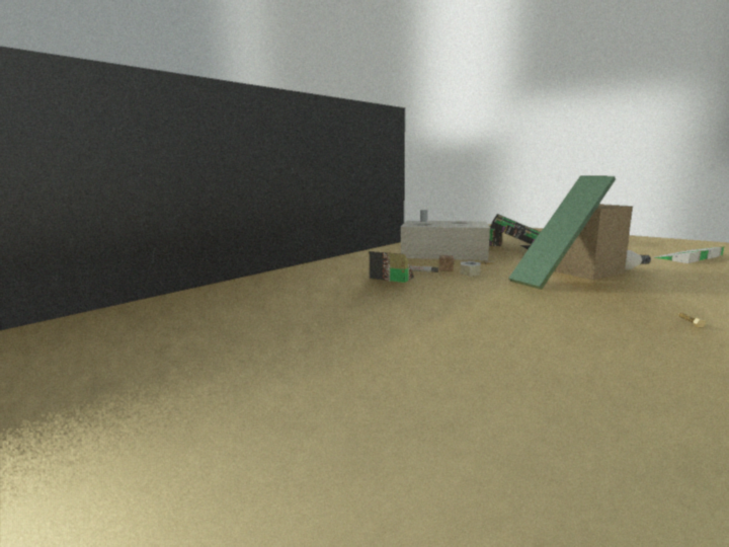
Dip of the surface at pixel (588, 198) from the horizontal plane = 45 deg
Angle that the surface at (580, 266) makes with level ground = 90 deg
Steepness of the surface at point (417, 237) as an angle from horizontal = 90 deg
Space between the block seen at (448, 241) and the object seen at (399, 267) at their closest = 5.3 inches
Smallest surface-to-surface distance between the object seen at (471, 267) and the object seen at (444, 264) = 0.5 inches
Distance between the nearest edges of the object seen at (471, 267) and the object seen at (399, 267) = 3.1 inches
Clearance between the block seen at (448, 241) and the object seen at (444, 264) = 3.0 inches
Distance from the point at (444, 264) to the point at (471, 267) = 2.1 inches
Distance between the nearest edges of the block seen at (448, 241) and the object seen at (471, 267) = 3.7 inches
